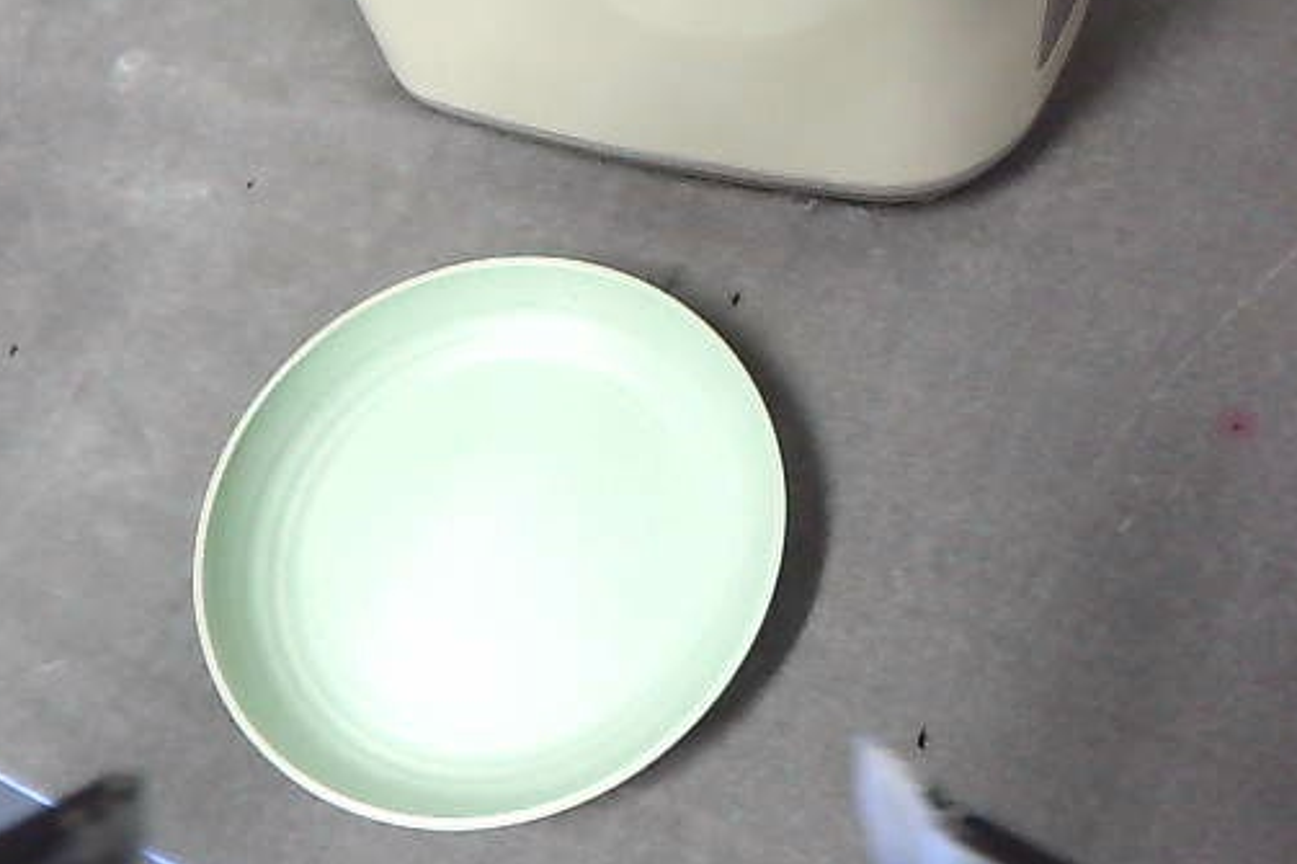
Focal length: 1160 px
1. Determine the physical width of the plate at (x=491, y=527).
around 19.7 cm
